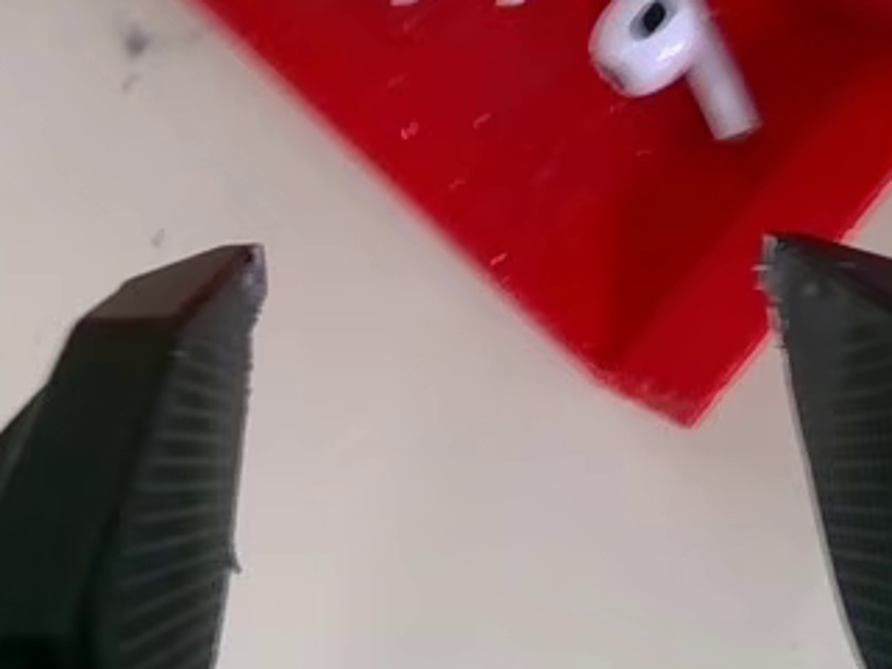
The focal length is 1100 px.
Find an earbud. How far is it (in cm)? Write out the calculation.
Position in the image: (653, 43)
Endpoints: (622, 93), (722, 43)
Apparent span = √((722 - 622)² + (93 - 43)²) = 112 px
Actual span ≈ 2.1 cm
Distance from the camera = focal length · actual span / apparent span = 1100 · 2.1 / 112 = 20.6 cm
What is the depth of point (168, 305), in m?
0.080
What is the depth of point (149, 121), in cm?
18.5
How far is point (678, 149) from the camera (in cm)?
20.1
